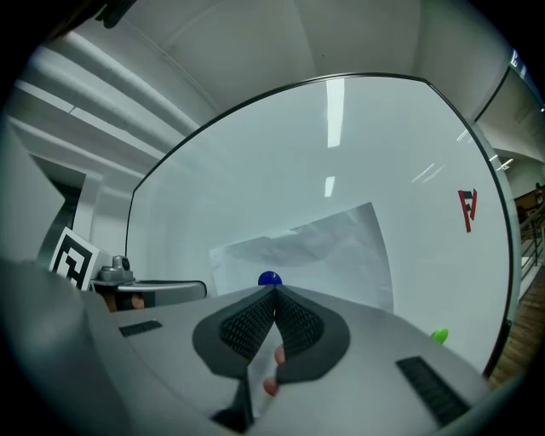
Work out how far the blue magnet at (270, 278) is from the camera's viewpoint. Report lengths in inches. approximately 5.5in
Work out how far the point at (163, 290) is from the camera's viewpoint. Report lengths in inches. approximately 3.9in
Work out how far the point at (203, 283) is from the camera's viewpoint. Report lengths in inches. approximately 5.9in
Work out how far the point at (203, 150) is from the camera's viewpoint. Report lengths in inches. approximately 9.9in
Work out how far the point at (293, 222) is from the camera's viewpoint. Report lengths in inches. approximately 5.8in
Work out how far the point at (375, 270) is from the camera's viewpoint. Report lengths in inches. approximately 4.2in
